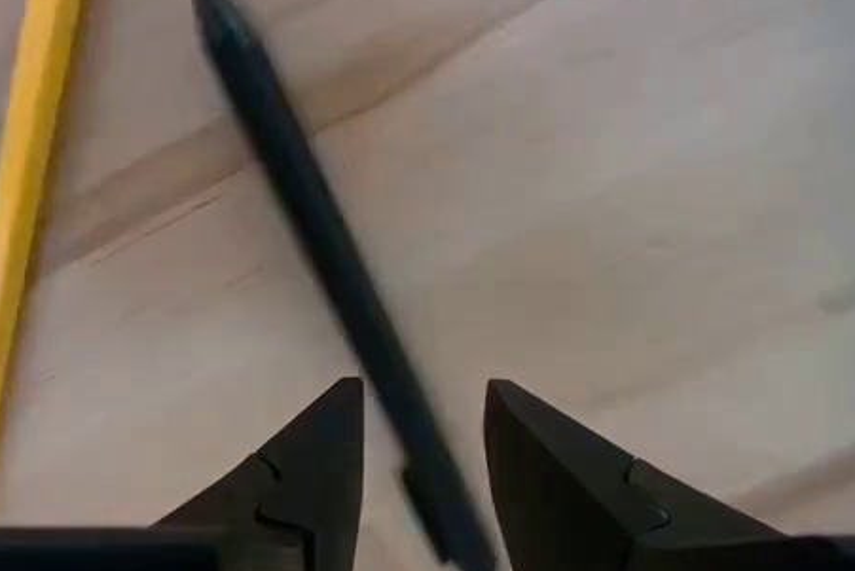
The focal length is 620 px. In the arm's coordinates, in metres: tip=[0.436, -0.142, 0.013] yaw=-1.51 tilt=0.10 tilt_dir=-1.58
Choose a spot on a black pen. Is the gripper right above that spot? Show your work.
Black pen: at (334, 298)
Spot straight below the gripper: (419, 368)
Error right in the image ≈ -0.017 m
Error up in the image ≈ 0.016 m
Image right, in the arm's axes = (cos(yaw), sin(yaw)) = (cos(-1.51), sin(-1.51)) = (0.061, -0.998)
Image up, in the arm's axes = (-sin(yaw), cos(yaw)) = (0.998, 0.061)
Move = error right × image right + error up × image up = -0.017 × (0.061, -0.998) + 0.016 × (0.998, 0.061) = (0.015, 0.018) m
Target = tip + move = (0.436, -0.142) + (0.015, 0.018) = (0.451, -0.124) m
Distance to move = √(0.015² + 0.018²) = 0.023 m
Lined up (within 0.02 m)? 0.023 ≥ 0.02, so no
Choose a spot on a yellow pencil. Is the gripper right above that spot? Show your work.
Yellow pencil: at (6, 258)
Spot straight below the gripper: (419, 368)
Error right in the image ≈ -0.077 m
Error up in the image ≈ 0.026 m
Image right, in the arm's axes = (cos(yaw), sin(yaw)) = (cos(-1.51), sin(-1.51)) = (0.061, -0.998)
Image up, in the arm's axes = (-sin(yaw), cos(yaw)) = (0.998, 0.061)
Move = error right × image right + error up × image up = -0.077 × (0.061, -0.998) + 0.026 × (0.998, 0.061) = (0.021, 0.078) m
Target = tip + move = (0.436, -0.142) + (0.021, 0.078) = (0.457, -0.064) m
Distance to move = √(0.021² + 0.078²) = 0.081 m
Lined up (within 0.02 m)? 0.081 ≥ 0.02, so no
